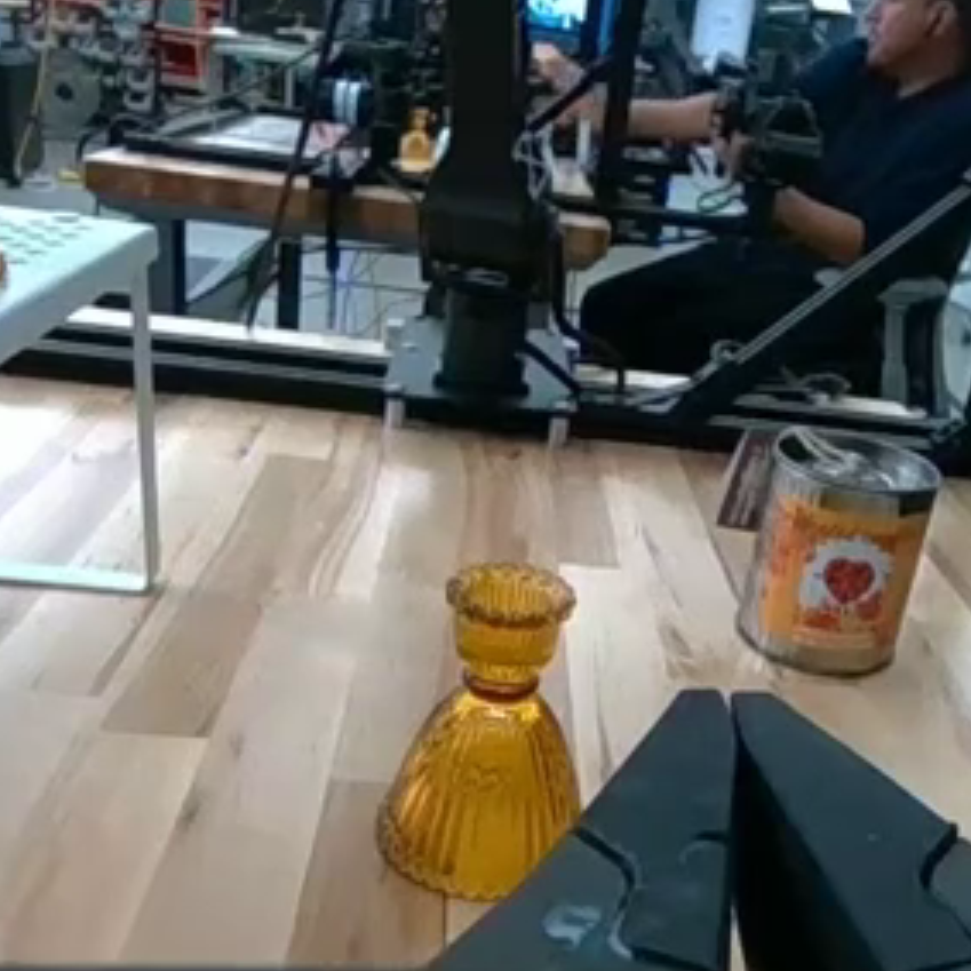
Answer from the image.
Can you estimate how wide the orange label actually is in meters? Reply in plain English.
Measured across, the orange label comes to 0.062 m.
